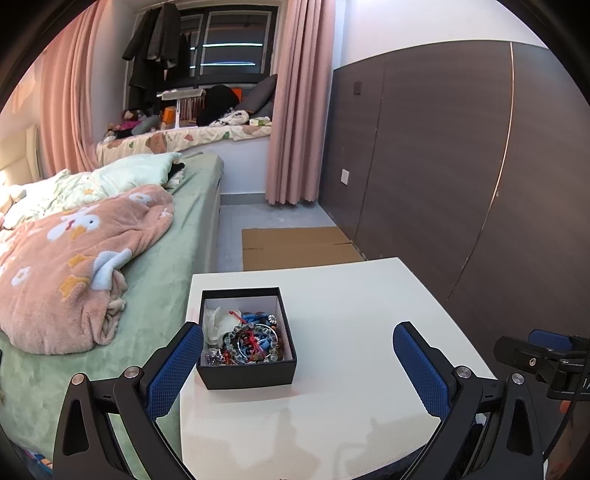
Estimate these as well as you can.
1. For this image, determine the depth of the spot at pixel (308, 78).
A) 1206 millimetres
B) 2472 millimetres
A)
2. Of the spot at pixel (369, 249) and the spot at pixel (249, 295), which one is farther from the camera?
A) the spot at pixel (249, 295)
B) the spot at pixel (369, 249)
B)
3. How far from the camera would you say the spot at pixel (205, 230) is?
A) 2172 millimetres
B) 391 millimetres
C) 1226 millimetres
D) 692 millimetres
D)
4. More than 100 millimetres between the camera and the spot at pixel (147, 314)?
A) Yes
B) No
A)
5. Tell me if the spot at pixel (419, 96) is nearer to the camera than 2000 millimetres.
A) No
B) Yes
B)
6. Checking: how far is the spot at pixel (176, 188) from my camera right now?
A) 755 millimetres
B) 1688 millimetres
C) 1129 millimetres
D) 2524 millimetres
A)
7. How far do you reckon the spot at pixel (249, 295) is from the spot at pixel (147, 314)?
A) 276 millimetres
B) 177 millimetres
B)
